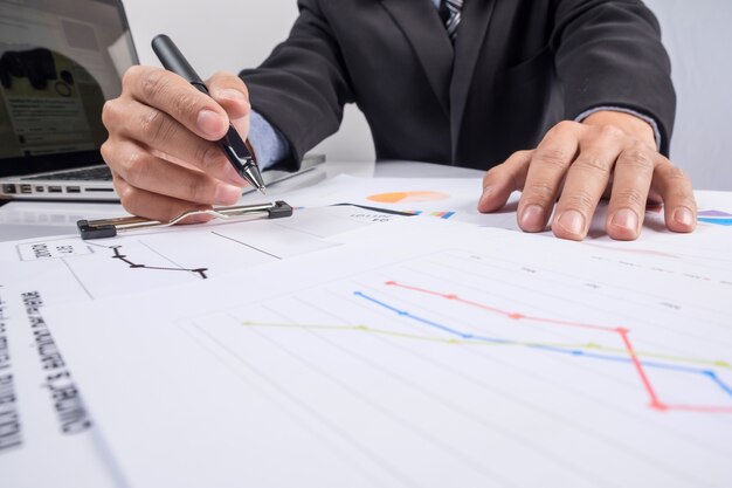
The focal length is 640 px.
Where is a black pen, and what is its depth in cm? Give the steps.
Position in the image: (232, 135)
Endpoints: (158, 35), (263, 193)
Size in the image = sqrt((263 - 158)**2 + (193 - 35)**2) = 190 px
Real size ~ 11.5 cm
Depth = focal length * real size / size in the image = 640 * 11.5 / 190 = 38.7 cm
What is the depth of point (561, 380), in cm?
21.5
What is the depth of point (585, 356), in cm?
22.6
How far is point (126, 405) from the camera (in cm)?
20.8
